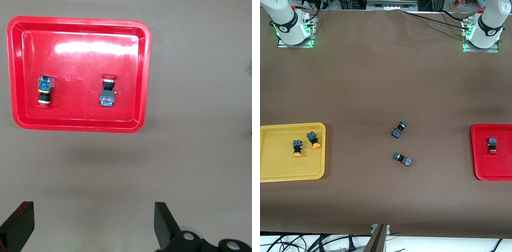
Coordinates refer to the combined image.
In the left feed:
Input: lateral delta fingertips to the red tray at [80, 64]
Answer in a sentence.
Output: Lining my fingers up with the red tray at [80, 64] takes a sideways move of 2.3 in left.
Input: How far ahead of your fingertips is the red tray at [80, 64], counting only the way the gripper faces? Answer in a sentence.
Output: Only counting the approach direction, the red tray at [80, 64] is forward of the fingertip plane by 14.3 in.
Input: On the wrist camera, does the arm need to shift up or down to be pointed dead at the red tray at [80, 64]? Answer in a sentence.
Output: In image space, the end effector points at the red tray at [80, 64] after moving up.
